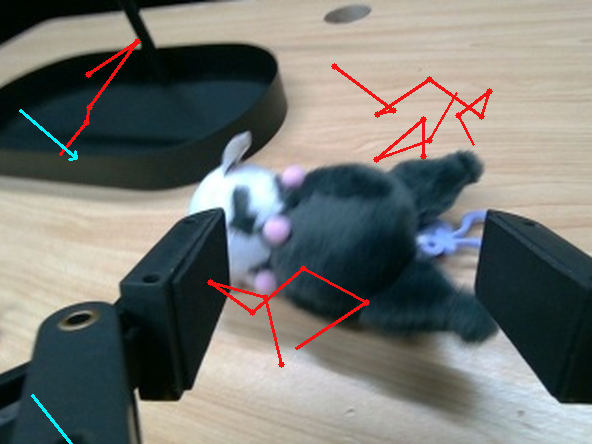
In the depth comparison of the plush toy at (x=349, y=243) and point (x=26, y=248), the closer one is the plush toy at (x=349, y=243).
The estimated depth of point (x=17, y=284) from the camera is 23.9 centimetres.
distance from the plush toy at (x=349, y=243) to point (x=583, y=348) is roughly 8.3 centimetres
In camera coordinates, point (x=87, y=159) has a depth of 26.9 centimetres.
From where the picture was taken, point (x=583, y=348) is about 6.6 centimetres away.
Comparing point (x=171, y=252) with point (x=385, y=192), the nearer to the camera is point (x=171, y=252).
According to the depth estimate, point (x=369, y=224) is 14.1 centimetres from the camera.
